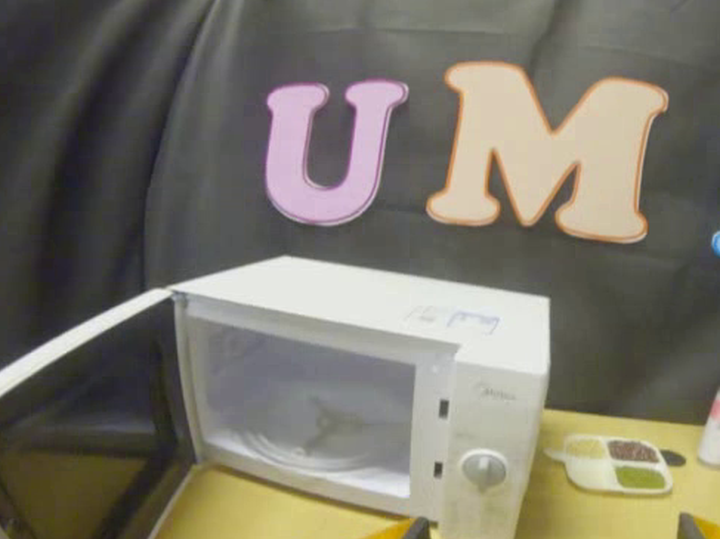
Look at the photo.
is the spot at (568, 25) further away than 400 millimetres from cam yes
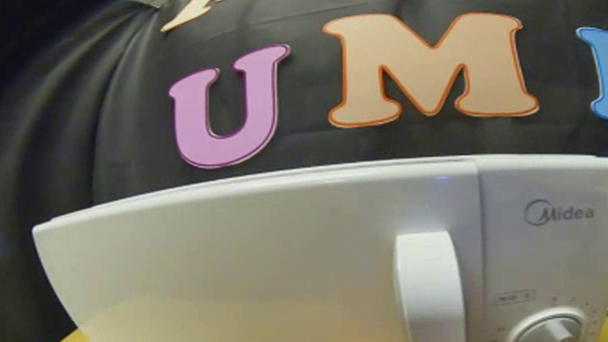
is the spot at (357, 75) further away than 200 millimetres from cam yes
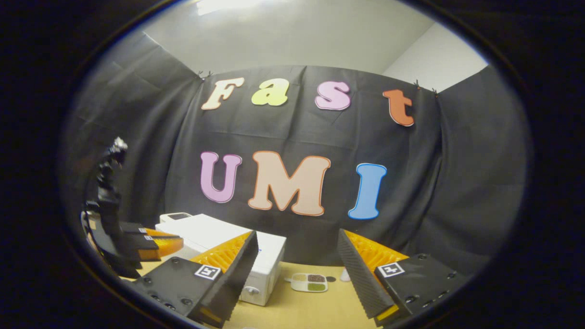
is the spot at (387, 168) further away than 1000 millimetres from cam no
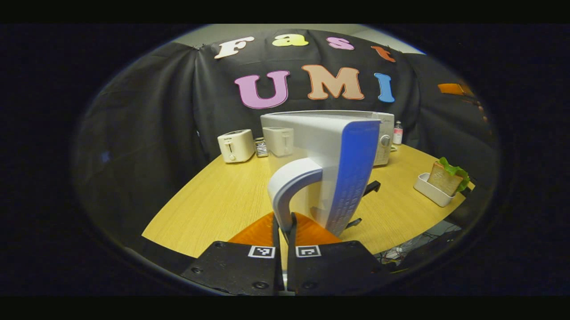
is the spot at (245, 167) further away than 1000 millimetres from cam no
